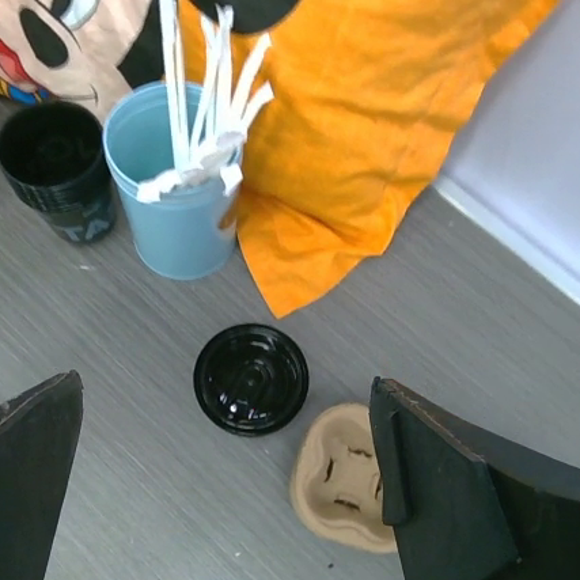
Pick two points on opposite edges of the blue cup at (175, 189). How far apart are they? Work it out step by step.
True span ~ 18.2 cm
Edges: (141, 87), (205, 275)
Span in the image = sqrt((205 - 141)**2 + (275 - 87)**2) = 199 px
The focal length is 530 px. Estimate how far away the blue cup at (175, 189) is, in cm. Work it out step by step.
Depth = focal length * true span / span in the image = 530 * 18.2 / 199 = 48.5 cm
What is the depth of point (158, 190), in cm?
33.3
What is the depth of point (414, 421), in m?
0.112
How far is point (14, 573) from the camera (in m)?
0.104
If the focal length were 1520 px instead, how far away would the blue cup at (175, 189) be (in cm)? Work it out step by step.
Depth = focal length * true span / span in the image = 1520 * 18.2 / 199 = 139.0 cm
